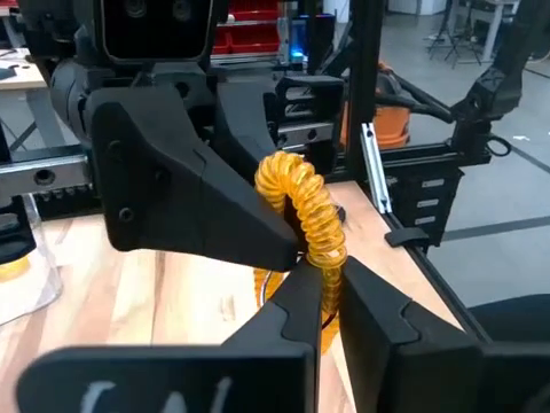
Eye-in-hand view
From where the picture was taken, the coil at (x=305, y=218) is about 3.9 inches away.
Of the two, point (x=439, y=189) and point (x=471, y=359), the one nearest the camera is point (x=471, y=359).
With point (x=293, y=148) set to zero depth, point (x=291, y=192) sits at -3.8 inches.
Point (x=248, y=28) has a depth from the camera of 154.8 inches.
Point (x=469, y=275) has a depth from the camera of 63.0 inches.
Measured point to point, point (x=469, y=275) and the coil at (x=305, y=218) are 69.2 inches apart.
